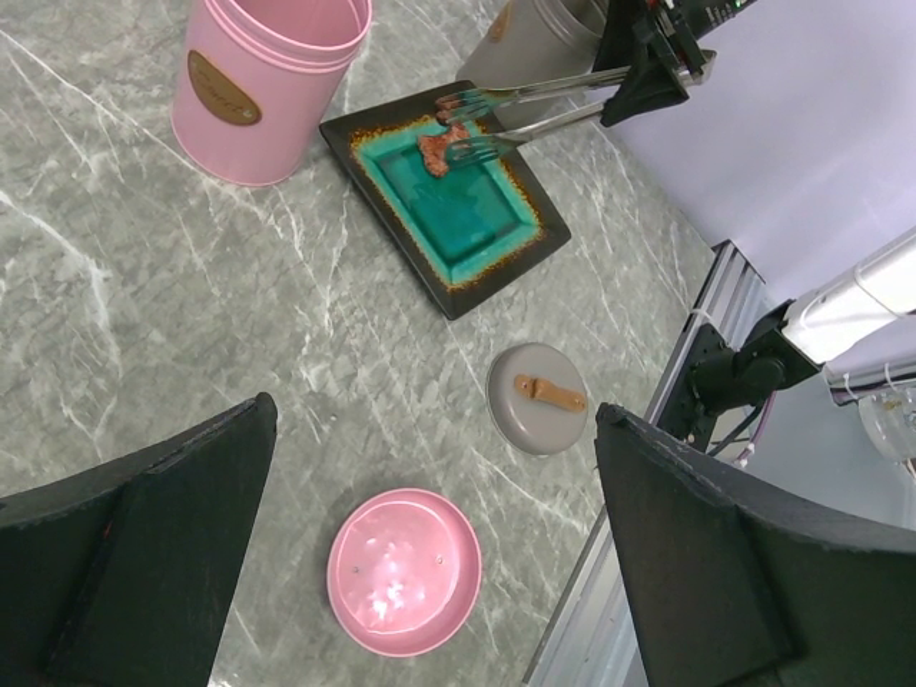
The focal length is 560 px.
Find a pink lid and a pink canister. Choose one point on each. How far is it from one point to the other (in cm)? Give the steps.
Pink lid: pixel (405, 571), depth ≈ 41.3 cm
Pink canister: pixel (265, 63), depth ≈ 33.9 cm
Gap in the image plane ≈ 34.8 cm
Depth gap = 41.3 − 33.9 = 7.4 cm
Distance = √(gap in the image plane² + depth gap²) = √(34.8² + 7.4²) = 35.6 cm
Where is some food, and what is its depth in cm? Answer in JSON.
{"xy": [434, 146], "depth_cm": 55.4}
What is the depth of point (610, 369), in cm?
61.6
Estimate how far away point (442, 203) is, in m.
0.547
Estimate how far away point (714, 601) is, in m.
0.081
